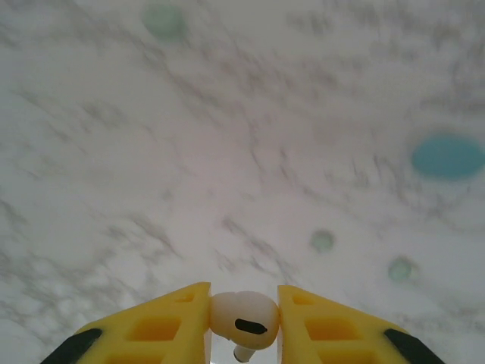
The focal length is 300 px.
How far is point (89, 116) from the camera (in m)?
0.425
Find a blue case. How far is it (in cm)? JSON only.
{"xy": [447, 155], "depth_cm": 28.4}
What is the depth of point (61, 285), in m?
0.374
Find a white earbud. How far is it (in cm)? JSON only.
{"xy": [243, 318], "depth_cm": 7.4}
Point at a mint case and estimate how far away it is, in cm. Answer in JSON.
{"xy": [163, 21], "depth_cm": 42.6}
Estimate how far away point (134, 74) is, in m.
0.424
